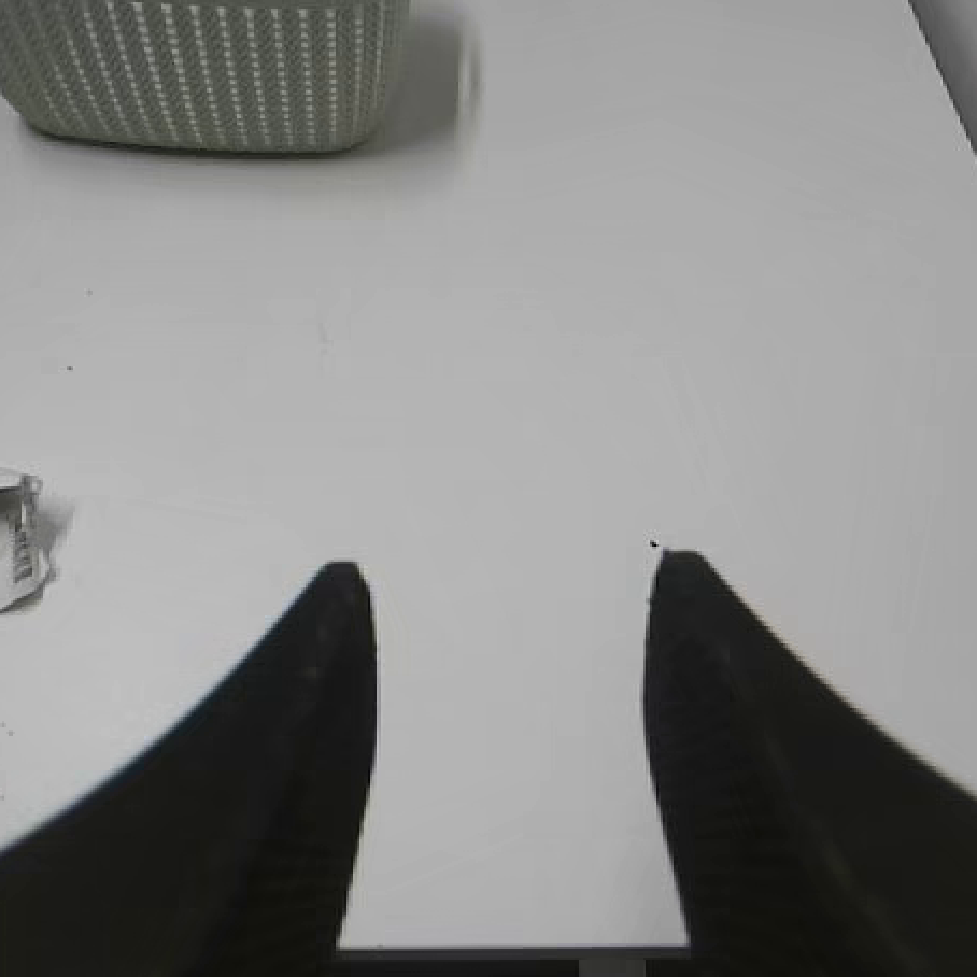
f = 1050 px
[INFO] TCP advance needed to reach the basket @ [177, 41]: 14.9 inches.
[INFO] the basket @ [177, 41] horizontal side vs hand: Left.
